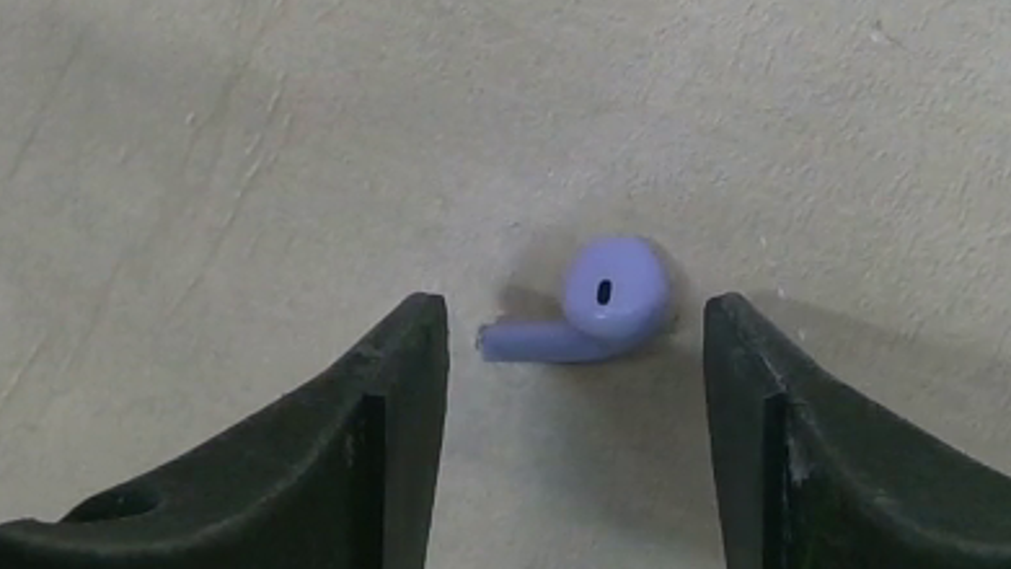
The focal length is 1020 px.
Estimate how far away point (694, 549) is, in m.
0.160
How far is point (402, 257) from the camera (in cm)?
17.0
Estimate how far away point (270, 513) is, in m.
0.072
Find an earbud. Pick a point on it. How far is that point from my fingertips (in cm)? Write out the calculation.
Where the fingertips would meet: at (575, 318), depth ≈ 15.0 cm
Earbud: at (614, 288), depth ≈ 15.4 cm
Ahead = object depth − fingertip depth = 15.4 − 15.0 = 0.4 cm
Right of the fingertips ≈ 0.6 cm
Down from the fingertips ≈ -0.4 cm
Total distance = √(ahead² + right² + down²) = √(0.4² + 0.6² + (-0.4)²) = 0.8 cm
